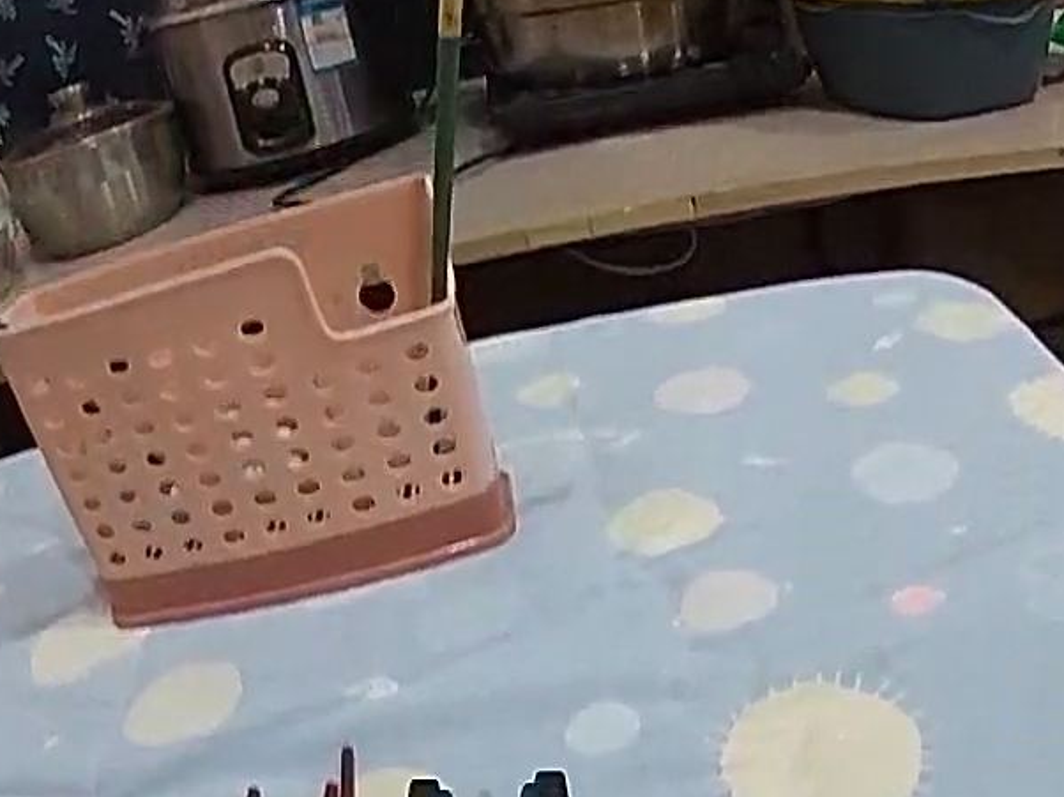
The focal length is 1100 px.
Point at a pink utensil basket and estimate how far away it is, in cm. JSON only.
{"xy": [251, 407], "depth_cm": 41.8}
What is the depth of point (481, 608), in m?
0.421
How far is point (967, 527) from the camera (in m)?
0.388
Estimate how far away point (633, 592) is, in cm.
40.6
